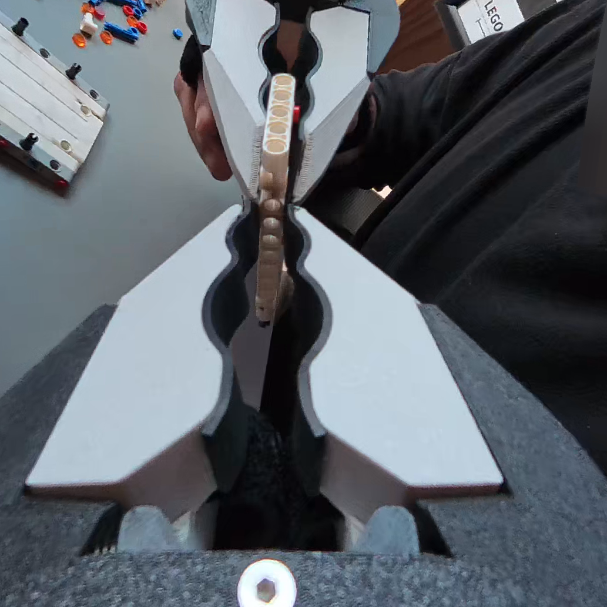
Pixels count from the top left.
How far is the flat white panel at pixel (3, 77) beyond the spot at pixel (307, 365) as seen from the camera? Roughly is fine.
5 in
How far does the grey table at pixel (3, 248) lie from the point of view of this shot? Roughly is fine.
8 in
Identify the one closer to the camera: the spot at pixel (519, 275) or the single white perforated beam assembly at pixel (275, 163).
the single white perforated beam assembly at pixel (275, 163)
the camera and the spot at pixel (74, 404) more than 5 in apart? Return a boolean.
false
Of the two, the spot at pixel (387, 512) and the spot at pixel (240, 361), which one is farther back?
the spot at pixel (240, 361)
